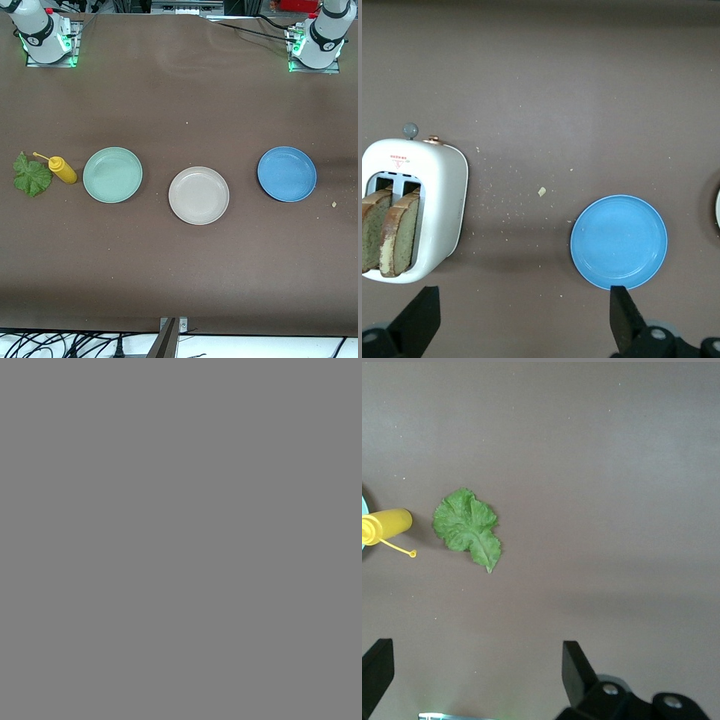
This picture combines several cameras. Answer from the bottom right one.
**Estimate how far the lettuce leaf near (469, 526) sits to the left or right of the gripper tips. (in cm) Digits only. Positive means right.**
-4.3

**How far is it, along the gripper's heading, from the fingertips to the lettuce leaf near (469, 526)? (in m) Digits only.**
0.400

